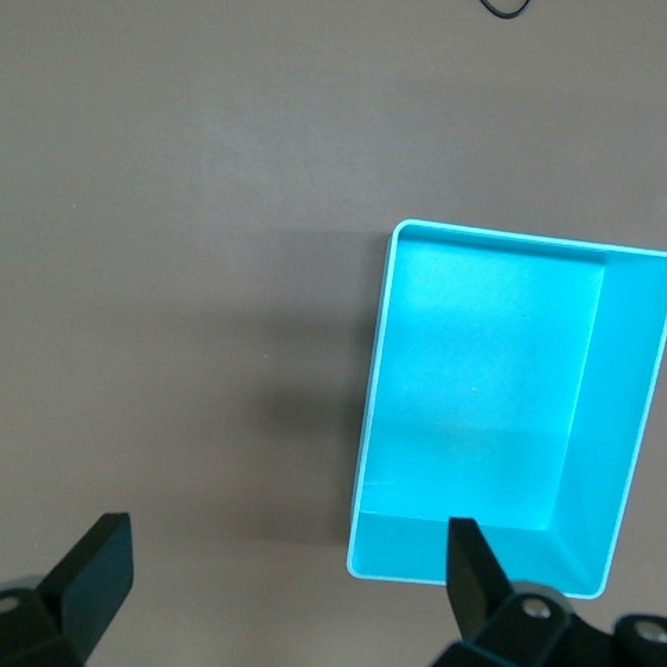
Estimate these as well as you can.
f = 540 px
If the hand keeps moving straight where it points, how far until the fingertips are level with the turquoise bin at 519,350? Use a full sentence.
Along where the gripper points, the separation between its tips and the turquoise bin at 519,350 is 0.384 metres.
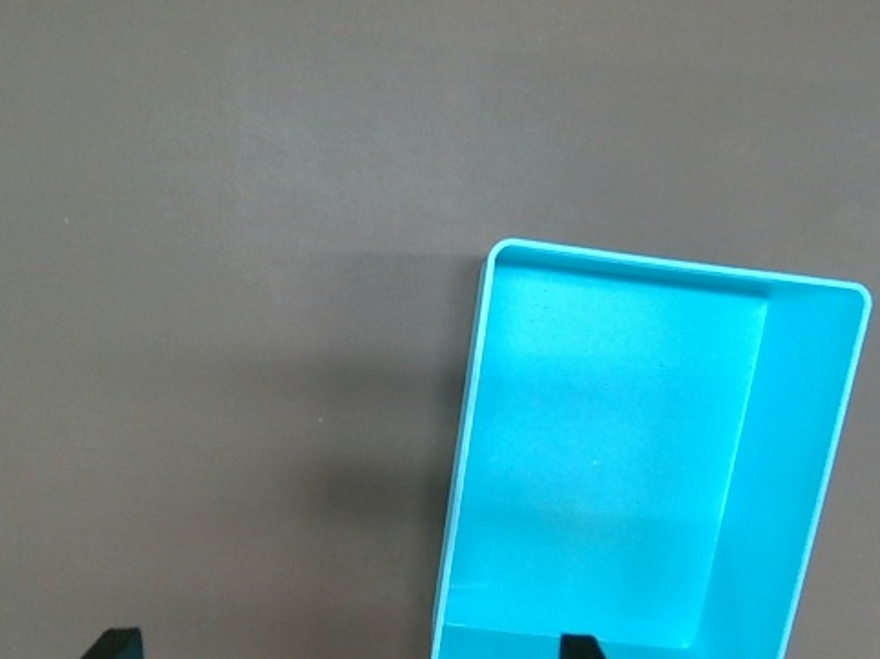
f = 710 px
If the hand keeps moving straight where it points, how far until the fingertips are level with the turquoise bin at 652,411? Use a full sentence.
Along where the gripper points, the separation between its tips and the turquoise bin at 652,411 is 0.381 metres.
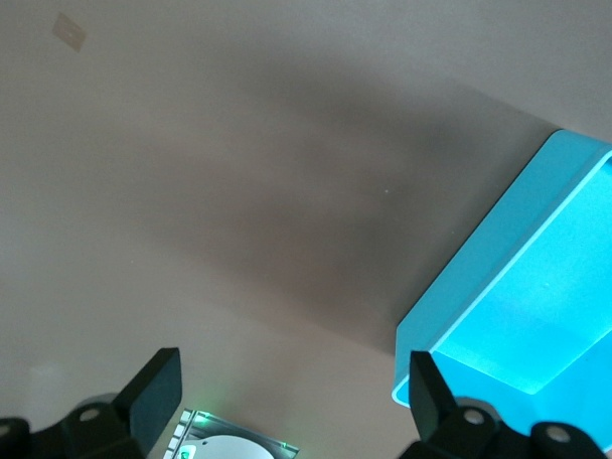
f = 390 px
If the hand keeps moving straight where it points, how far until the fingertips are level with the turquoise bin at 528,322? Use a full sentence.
Along where the gripper points, the separation between its tips and the turquoise bin at 528,322 is 0.297 metres.
